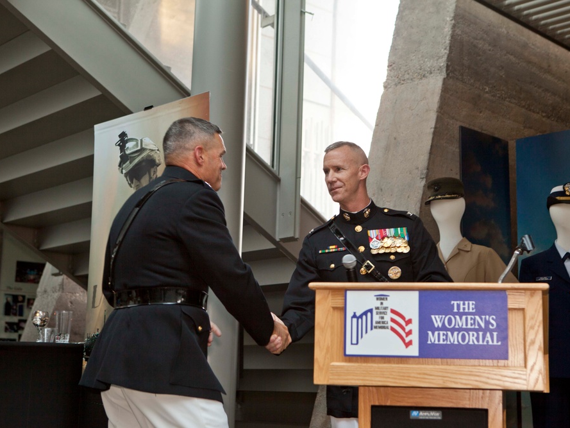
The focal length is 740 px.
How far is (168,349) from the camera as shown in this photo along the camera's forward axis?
2182 mm

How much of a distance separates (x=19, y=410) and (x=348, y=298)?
2552 millimetres

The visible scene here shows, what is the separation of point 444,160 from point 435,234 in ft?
1.67

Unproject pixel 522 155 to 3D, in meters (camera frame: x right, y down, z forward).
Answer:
(1.50, -0.37, 4.66)

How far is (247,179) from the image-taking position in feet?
16.3

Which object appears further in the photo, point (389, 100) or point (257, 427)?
point (257, 427)

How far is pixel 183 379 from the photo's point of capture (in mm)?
2165

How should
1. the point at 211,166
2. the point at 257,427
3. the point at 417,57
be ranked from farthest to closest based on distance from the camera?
1. the point at 257,427
2. the point at 417,57
3. the point at 211,166

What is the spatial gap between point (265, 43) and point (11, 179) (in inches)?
98.7

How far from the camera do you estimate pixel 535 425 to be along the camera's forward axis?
4083 mm

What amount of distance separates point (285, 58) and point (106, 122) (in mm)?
1406

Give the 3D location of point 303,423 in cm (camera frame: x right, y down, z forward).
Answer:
(15, 171, 603)

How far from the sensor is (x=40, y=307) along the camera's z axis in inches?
326

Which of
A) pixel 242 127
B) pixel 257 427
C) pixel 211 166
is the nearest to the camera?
pixel 211 166

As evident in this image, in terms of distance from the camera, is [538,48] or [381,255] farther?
[538,48]

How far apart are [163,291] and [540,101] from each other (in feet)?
13.0

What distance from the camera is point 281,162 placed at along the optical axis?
518 centimetres

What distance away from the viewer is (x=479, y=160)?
4.60 metres

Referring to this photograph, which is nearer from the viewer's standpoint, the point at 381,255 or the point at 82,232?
the point at 381,255

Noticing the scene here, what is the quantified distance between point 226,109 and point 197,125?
1.46 m

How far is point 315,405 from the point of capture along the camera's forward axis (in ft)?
14.5

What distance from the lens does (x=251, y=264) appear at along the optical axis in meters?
5.79

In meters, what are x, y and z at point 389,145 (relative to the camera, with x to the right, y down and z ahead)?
(0.67, -0.43, 4.73)
